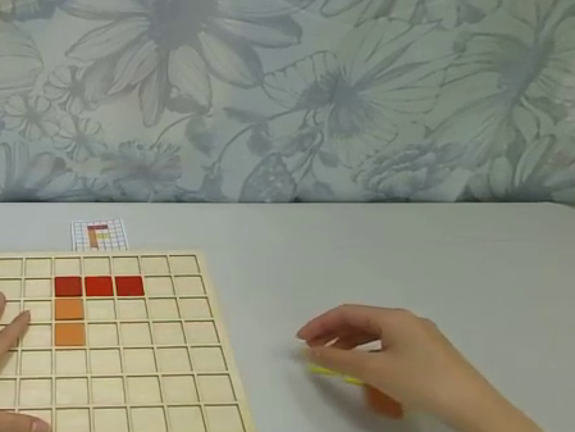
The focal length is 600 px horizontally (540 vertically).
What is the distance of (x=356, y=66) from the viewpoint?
625 millimetres

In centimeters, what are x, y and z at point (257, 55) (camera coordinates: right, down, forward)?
(-2.6, -16.8, 58.3)

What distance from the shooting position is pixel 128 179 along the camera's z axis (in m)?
0.664

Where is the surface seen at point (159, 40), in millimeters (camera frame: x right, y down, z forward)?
(-110, -178, 538)

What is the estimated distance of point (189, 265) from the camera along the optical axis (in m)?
0.612

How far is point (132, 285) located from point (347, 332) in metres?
0.192

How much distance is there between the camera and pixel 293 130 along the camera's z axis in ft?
2.145

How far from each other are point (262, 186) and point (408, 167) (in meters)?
0.165

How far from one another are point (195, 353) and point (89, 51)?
12.72 inches

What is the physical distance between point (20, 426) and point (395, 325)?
0.287m

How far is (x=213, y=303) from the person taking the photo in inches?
23.10

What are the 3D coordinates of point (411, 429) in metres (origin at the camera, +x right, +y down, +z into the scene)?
(0.086, 0.179, 0.535)

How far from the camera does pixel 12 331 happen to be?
19.16 inches

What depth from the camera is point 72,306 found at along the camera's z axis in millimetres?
536

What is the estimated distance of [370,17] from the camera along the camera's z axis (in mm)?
587

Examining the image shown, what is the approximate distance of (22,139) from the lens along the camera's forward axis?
0.597 metres
